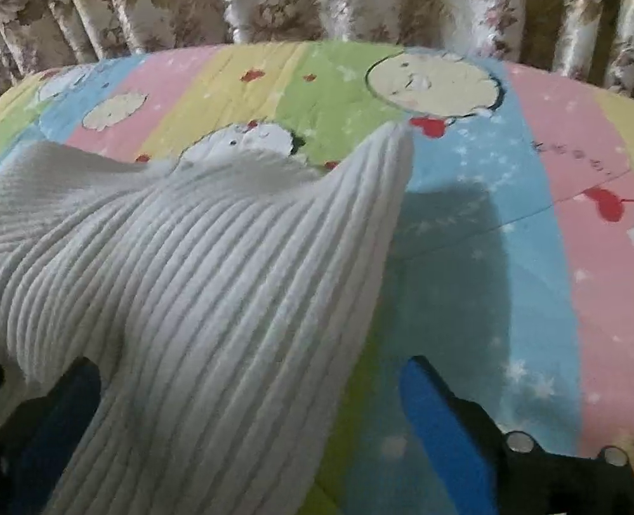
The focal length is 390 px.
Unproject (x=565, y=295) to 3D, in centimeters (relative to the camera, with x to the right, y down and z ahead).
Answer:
(15.0, 2.2, 19.8)

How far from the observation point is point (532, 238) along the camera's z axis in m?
0.226

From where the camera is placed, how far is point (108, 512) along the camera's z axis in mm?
91

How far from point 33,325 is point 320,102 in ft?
0.975

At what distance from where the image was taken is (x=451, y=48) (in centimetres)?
57.1

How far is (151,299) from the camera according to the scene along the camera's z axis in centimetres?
12.6

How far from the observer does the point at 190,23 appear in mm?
658

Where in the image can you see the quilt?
(594, 293)

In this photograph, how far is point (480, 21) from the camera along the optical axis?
479 mm

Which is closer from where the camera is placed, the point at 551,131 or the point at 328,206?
the point at 328,206

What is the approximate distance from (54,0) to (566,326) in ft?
3.291

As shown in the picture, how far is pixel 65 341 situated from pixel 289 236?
3.61 inches

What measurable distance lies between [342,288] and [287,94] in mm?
274

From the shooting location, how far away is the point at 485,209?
24.3 cm

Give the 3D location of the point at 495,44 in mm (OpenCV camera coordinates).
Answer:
(284, -313, 483)

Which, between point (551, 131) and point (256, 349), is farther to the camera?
point (551, 131)

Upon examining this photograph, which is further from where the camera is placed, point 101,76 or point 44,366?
point 101,76

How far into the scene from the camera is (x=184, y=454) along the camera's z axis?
102 mm
